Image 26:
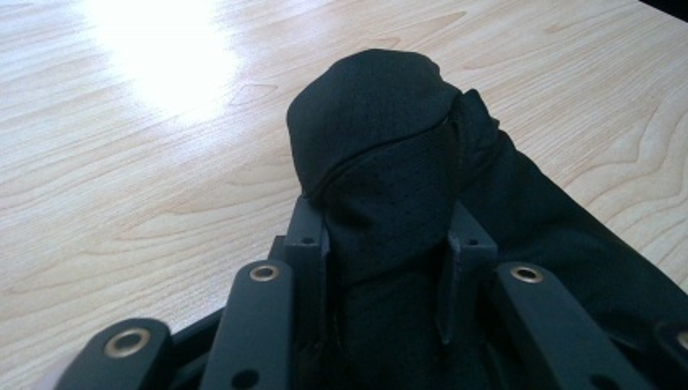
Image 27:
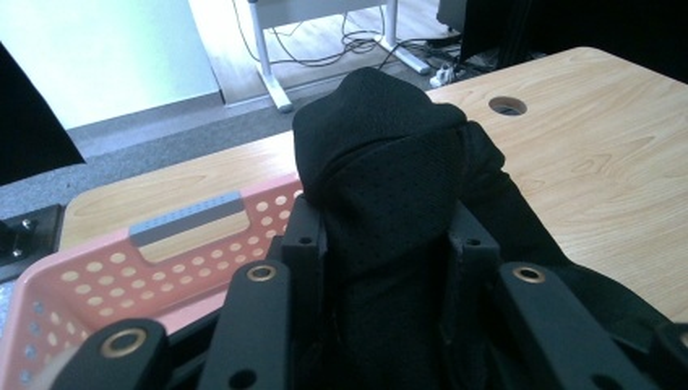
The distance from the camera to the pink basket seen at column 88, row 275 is 24 centimeters.
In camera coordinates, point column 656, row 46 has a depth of 106 centimeters.
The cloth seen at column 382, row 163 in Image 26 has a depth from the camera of 8 centimeters.
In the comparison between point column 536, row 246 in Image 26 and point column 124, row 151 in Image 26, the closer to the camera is point column 536, row 246 in Image 26.
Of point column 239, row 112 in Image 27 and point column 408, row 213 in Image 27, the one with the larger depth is point column 239, row 112 in Image 27.
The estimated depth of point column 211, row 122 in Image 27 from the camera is 165 centimeters.
